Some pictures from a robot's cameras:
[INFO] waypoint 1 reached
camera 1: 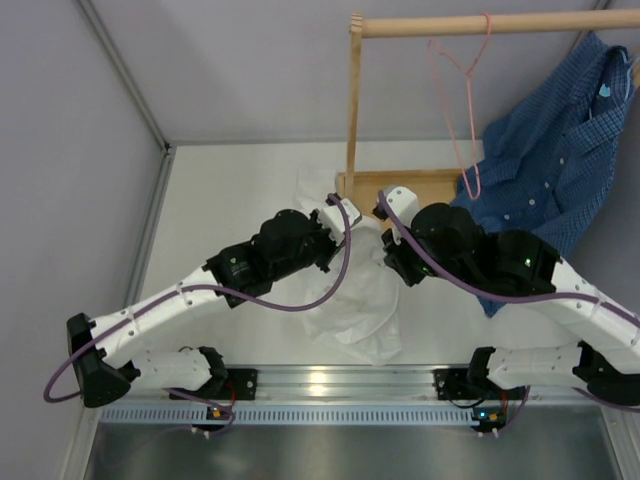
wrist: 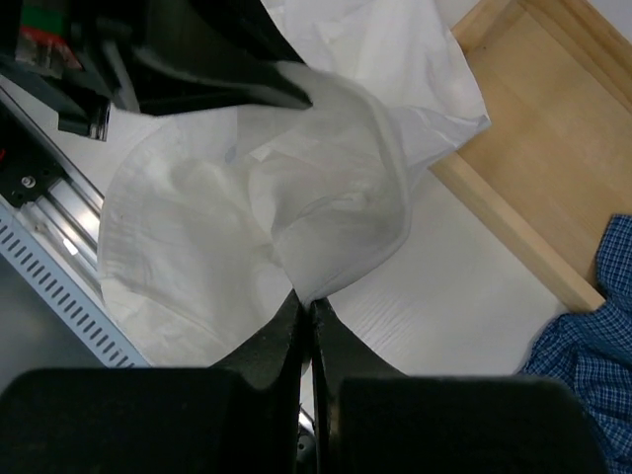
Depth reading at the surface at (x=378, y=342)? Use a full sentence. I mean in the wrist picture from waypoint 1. The distance between the camera and the surface at (x=378, y=342) comes out to 0.450 meters.
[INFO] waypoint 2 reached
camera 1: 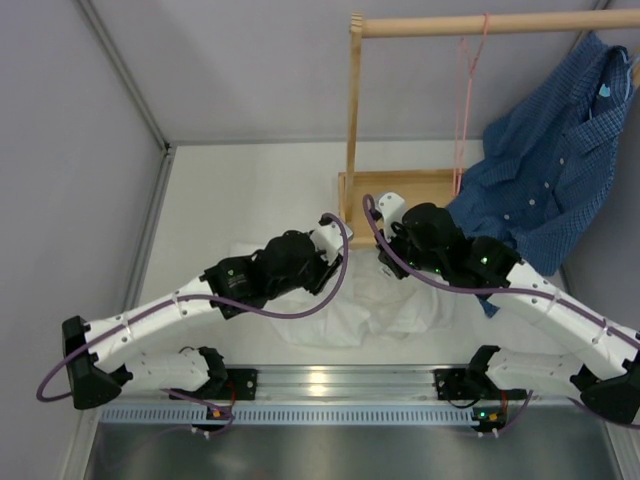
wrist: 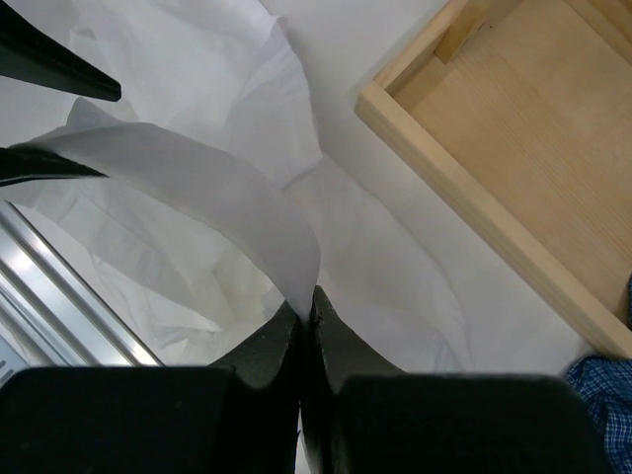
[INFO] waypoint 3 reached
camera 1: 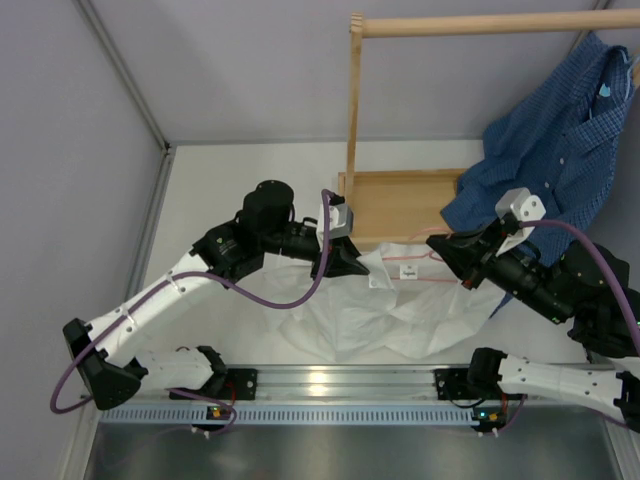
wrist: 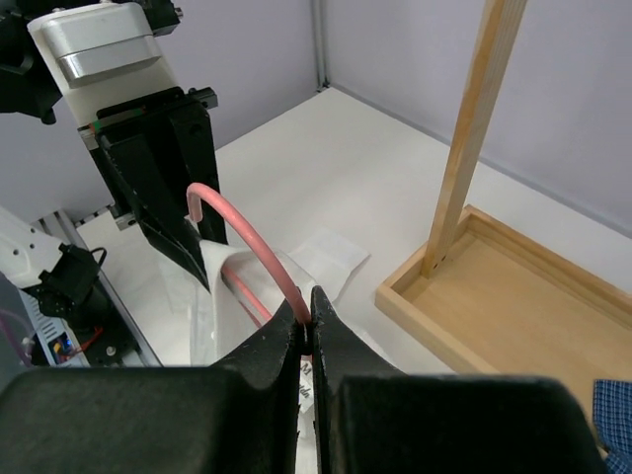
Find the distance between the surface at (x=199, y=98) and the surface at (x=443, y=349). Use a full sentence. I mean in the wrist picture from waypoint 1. The Euclidean distance from the surface at (x=199, y=98) to the surface at (x=443, y=349) measures 0.398 meters.
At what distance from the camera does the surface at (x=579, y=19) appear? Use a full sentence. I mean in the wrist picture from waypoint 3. The camera sees the surface at (x=579, y=19) at a depth of 0.566 meters.
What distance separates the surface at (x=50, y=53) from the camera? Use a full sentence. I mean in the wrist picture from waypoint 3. The depth of the surface at (x=50, y=53) is 0.168 meters.
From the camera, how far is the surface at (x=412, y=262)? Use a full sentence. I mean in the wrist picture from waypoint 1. From the look of it, the surface at (x=412, y=262) is 0.454 meters from the camera.
